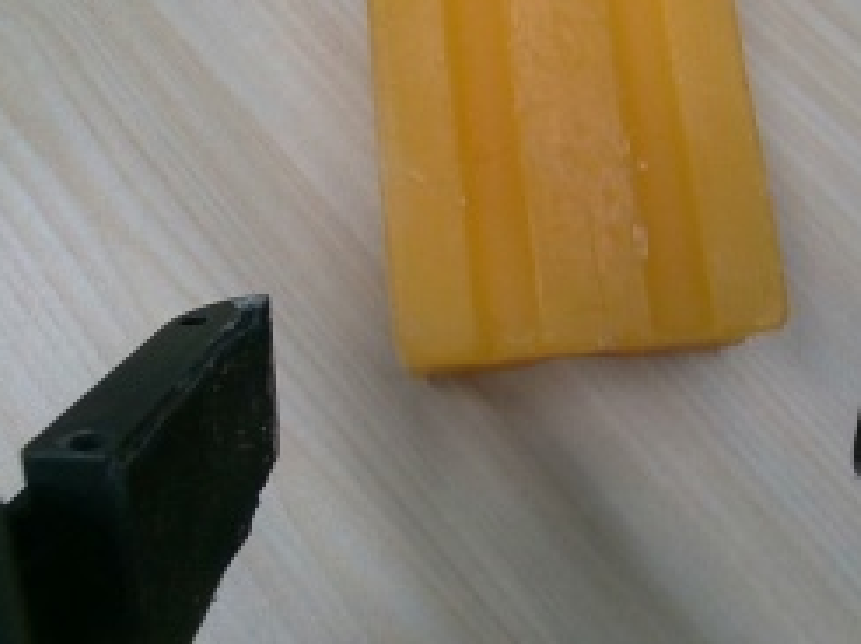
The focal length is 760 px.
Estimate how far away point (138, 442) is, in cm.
6.5
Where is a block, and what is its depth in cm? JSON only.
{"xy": [565, 106], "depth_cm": 14.0}
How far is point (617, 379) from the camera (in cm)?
16.4
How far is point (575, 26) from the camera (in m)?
0.14
